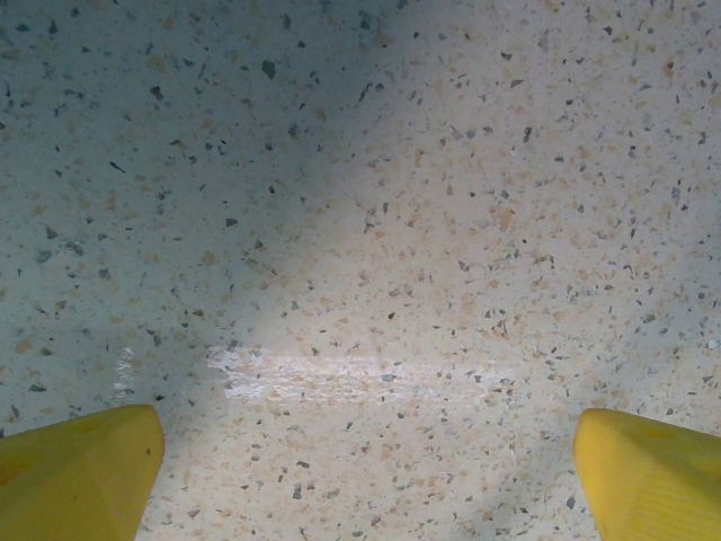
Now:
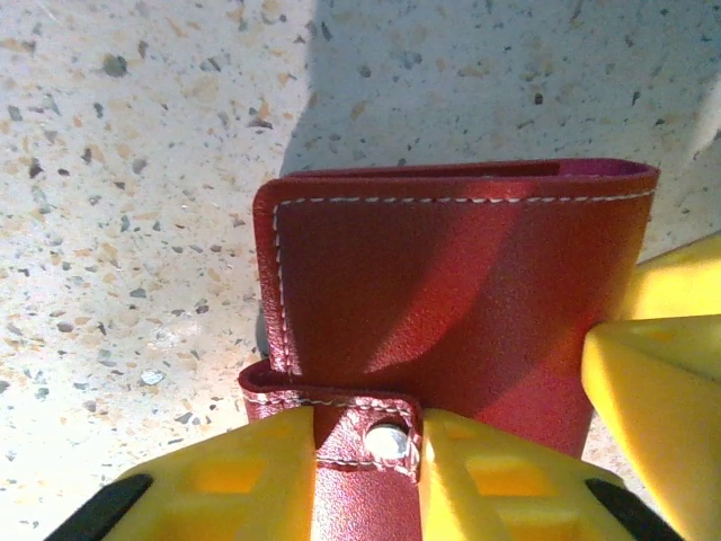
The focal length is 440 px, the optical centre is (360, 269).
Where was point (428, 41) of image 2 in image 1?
out of view
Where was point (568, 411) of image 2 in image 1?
out of view
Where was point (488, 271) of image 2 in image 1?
out of view
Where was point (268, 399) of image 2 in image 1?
out of view
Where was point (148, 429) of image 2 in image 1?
[686, 379]
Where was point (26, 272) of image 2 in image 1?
[710, 257]
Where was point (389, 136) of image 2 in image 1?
out of view
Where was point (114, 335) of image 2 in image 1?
[716, 309]
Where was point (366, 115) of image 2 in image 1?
out of view
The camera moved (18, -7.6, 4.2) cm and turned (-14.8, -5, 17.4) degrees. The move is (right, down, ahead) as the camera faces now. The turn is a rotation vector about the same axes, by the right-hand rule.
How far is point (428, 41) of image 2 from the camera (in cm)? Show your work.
Same point in image 1: out of view, so can't triangulate
Estimated depth ≈ 7.8 cm
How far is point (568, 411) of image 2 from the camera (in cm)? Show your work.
Same point in image 1: out of view, so can't triangulate
Estimated depth ≈ 9.3 cm
